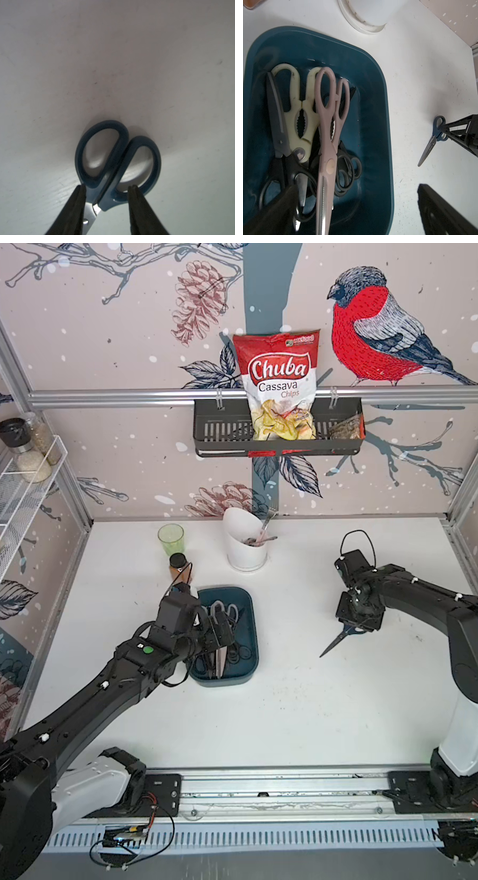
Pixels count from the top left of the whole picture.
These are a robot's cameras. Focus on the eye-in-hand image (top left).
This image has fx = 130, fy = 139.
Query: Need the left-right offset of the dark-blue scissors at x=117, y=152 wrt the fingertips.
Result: right by 0.4 inches
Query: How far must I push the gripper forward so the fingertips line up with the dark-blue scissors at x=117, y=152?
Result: ~0.8 inches
